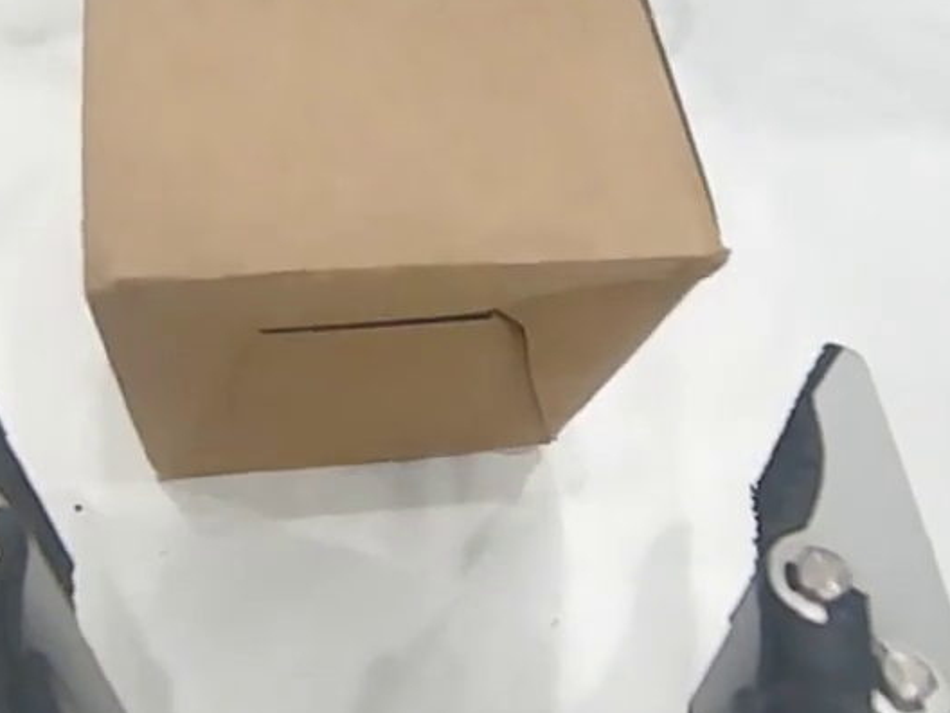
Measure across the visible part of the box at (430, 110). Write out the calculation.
True size ~ 7.6 cm
Endpoints: (84, 117), (679, 106)
Size in the image = sqrt((679 - 84)**2 + (117 - 106)**2) = 595 px
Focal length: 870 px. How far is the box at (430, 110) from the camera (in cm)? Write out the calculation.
Distance from the camera = focal length * true size / size in the image = 870 * 7.6 / 595 = 11.1 cm
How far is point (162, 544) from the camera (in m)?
0.16
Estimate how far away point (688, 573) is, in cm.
16.9
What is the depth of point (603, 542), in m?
0.17
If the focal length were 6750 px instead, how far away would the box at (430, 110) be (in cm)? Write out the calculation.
Distance from the camera = focal length * true size / size in the image = 6750 * 7.6 / 595 = 86.2 cm
